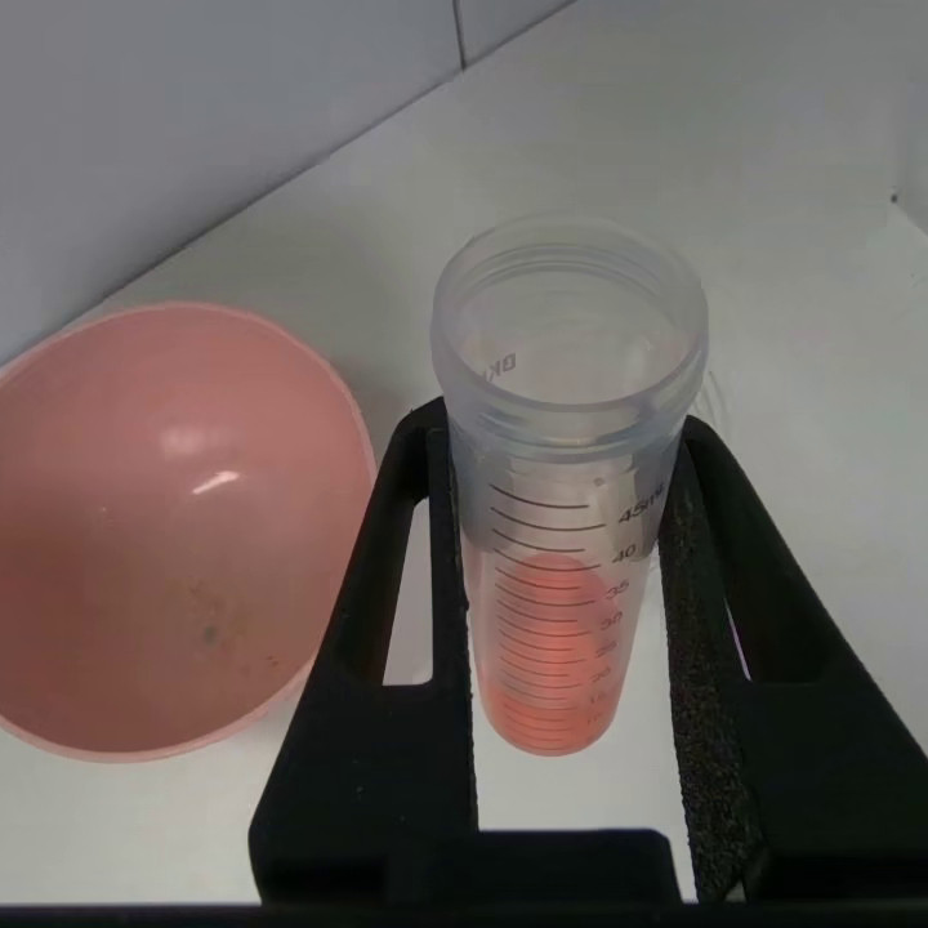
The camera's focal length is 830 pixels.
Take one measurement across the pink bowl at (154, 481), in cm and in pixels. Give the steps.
Actual size: about 14.9 cm
Opposite edges: (64, 753), (213, 306)
Size in pixels = sqrt((213 - 64)^2 + (753 - 306)^2) = 471 px
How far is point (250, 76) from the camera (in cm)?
32.9
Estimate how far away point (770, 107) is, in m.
0.382
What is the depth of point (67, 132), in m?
0.300
